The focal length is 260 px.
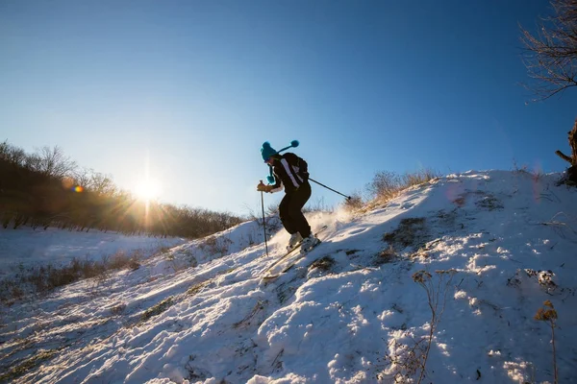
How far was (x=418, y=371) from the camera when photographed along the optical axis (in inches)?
71.7

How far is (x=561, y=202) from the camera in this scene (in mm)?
3719

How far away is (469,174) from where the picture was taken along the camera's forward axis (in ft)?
19.2

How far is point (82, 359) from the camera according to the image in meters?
3.50

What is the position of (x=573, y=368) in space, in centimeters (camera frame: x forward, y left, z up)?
(161, -180, -111)

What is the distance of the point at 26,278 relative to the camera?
1006 centimetres

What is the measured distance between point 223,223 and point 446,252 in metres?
22.9

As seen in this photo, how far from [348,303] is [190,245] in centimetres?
1038

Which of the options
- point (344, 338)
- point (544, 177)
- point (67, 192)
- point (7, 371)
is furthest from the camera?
point (67, 192)

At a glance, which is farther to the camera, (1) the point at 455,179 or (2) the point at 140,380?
(1) the point at 455,179

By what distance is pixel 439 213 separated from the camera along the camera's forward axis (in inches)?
174

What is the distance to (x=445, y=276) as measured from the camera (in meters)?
2.67

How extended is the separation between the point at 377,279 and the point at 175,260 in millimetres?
8964

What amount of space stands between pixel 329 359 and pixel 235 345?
3.74 ft

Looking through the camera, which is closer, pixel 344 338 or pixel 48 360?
pixel 344 338

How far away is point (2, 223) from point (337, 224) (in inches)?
953

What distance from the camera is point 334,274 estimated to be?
3414 millimetres

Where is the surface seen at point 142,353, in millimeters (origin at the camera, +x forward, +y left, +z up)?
(3125, 1781, -1981)

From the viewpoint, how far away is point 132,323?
441 centimetres

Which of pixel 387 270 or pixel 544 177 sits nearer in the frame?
pixel 387 270

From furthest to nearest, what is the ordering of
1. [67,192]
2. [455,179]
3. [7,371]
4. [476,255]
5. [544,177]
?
[67,192], [455,179], [544,177], [7,371], [476,255]

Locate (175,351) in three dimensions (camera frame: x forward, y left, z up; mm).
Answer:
(2885, 1275, -1807)

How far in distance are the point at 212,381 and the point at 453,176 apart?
612 cm
